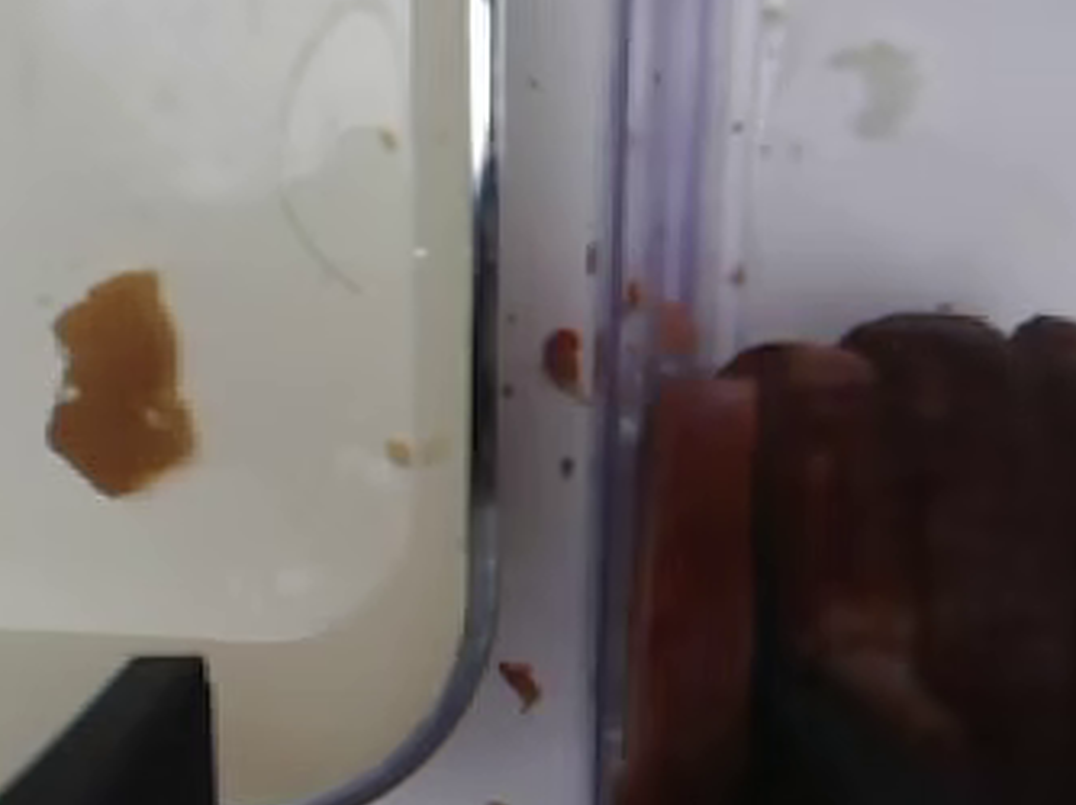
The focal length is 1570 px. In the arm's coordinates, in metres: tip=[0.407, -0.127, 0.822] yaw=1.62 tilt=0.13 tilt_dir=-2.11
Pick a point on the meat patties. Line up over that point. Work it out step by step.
Meat patties: pixel (990, 629)
Where the gripper would land: (530, 417)
Error right in the picture: about 0.040 m
Error up in the picture: about 0.003 m
Picture right, in the arm's axes = (cos(yaw), sin(yaw)) = (cos(1.62), sin(1.62)) = (-0.049, 0.999)
Picture up, in the arm's axes = (-sin(yaw), cos(yaw)) = (-0.999, -0.049)
Move = error right * picture right + error up * picture up = 0.040 * (-0.049, 0.999) + 0.003 * (-0.999, -0.049) = (-0.005, 0.040) m
Goal = tip + move = (0.407, -0.127) + (-0.005, 0.040) = (0.402, -0.087) m
Distance to move = sqrt((-0.005)^2 + 0.040^2) = 0.040 m
Lined up to begin with (within 0.02 m)? 0.040 >= 0.02, so no
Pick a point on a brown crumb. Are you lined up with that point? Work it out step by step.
Brown crumb: pixel (124, 384)
Where the gripper would land: (530, 417)
Error right in the picture: about -0.046 m
Error up in the picture: about 0.002 m
Picture right, in the arm's axes = (cos(yaw), sin(yaw)) = (cos(1.62), sin(1.62)) = (-0.049, 0.999)
Picture up, in the arm's axes = (-sin(yaw), cos(yaw)) = (-0.999, -0.049)
Move = error right * picture right + error up * picture up = -0.046 * (-0.049, 0.999) + 0.002 * (-0.999, -0.049) = (0.000, -0.046) m
Goal = tip + move = (0.407, -0.127) + (0.000, -0.046) = (0.407, -0.173) m
Distance to move = sqrt(0.000^2 + (-0.046)^2) = 0.046 m
Lined up (within 0.02 m)? 0.046 >= 0.02, so no
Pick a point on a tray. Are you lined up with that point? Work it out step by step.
Tray: pixel (252, 111)
Where the gripper would land: (530, 417)
Error right in the picture: about -0.030 m
Error up in the picture: about 0.035 m
Picture right, in the arm's axes = (cos(yaw), sin(yaw)) = (cos(1.62), sin(1.62)) = (-0.049, 0.999)
Picture up, in the arm's axes = (-sin(yaw), cos(yaw)) = (-0.999, -0.049)
Move = error right * picture right + error up * picture up = -0.030 * (-0.049, 0.999) + 0.035 * (-0.999, -0.049) = (-0.033, -0.032) m
Goal = tip + move = (0.407, -0.127) + (-0.033, -0.032) = (0.374, -0.159) m
Distance to move = sqrt((-0.033)^2 + (-0.032)^2) = 0.046 m
Lined up (within 0.02 m)? 0.046 >= 0.02, so no
